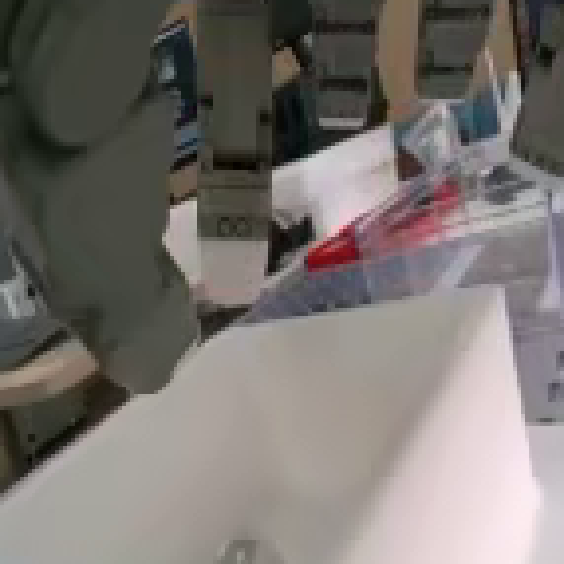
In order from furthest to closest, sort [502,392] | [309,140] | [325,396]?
[309,140], [325,396], [502,392]

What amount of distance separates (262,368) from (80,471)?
0.064 m

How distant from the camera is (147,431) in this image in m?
0.165

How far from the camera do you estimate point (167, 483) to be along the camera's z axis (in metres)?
0.166

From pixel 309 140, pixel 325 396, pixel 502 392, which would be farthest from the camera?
pixel 309 140

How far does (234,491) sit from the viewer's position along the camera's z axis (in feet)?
0.605

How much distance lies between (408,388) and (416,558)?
0.240 feet

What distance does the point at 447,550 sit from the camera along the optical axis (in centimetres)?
10.3

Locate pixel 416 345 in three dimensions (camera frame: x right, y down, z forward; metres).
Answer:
(0.040, 0.014, 0.160)

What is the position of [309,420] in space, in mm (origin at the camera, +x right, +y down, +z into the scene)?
(10, 36, 185)

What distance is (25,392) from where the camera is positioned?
0.809m

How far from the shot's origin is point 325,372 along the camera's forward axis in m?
0.177

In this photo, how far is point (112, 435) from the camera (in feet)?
0.519

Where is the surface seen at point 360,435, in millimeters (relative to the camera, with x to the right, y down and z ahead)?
(26, 38, 178)

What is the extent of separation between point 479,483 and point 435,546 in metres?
0.024

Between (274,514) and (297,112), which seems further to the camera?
(297,112)

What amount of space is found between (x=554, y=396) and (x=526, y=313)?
65 mm

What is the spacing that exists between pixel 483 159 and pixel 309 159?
0.814m

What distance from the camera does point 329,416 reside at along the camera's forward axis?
18.1 cm

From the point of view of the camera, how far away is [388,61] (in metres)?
2.769

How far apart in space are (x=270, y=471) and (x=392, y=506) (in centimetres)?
10.9

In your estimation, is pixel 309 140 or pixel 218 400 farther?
pixel 309 140
